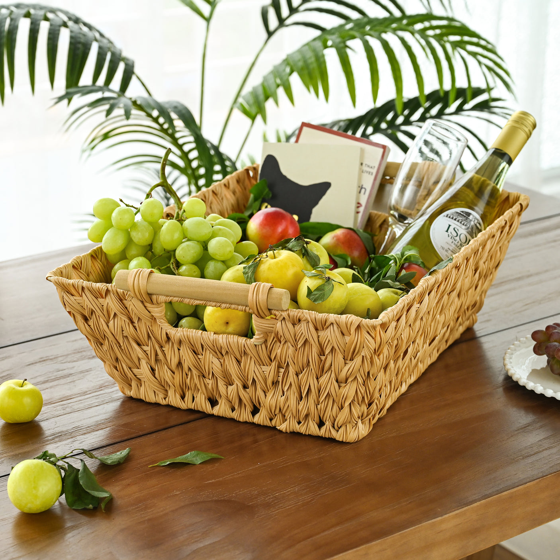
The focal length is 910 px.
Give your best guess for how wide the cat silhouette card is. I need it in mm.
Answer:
111mm
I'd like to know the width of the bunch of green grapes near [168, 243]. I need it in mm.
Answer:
139mm
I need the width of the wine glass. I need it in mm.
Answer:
54mm
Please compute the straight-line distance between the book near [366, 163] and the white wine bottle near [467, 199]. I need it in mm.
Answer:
120mm
